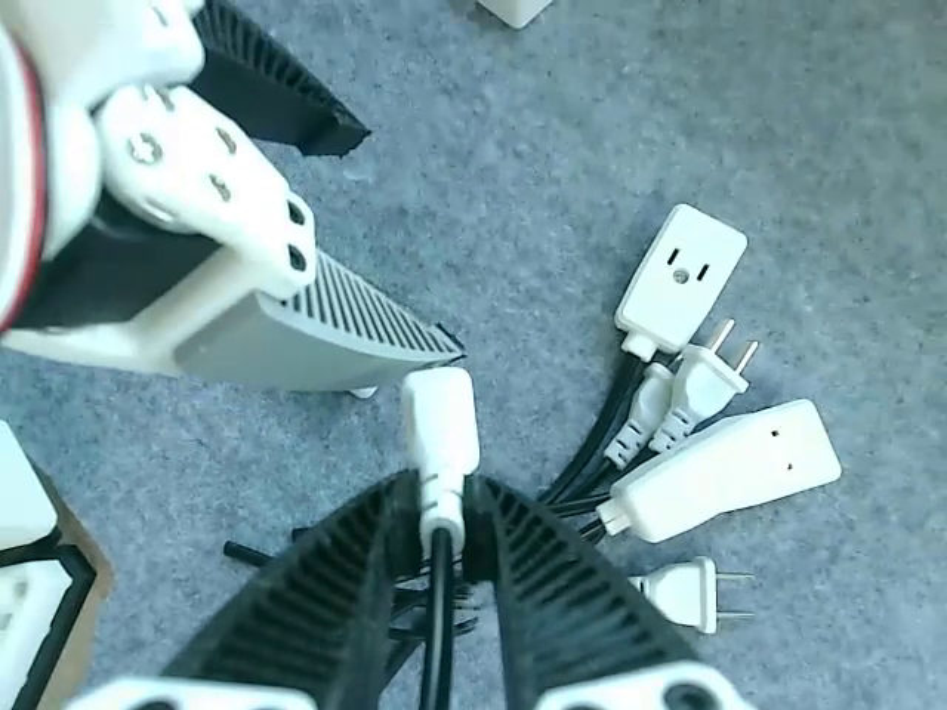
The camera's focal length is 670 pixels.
check: width of the long white socket block at (725, 471) < 4 cm? Yes or no? -> Yes
Find the distance between the long white socket block at (725, 471) and the camera. Roughly is fine. -> 19 cm
Quick one: the white single-socket outlet at (681, 272) or the white two-prong plug at (438, 428), which is farther out from the camera? -> The white single-socket outlet
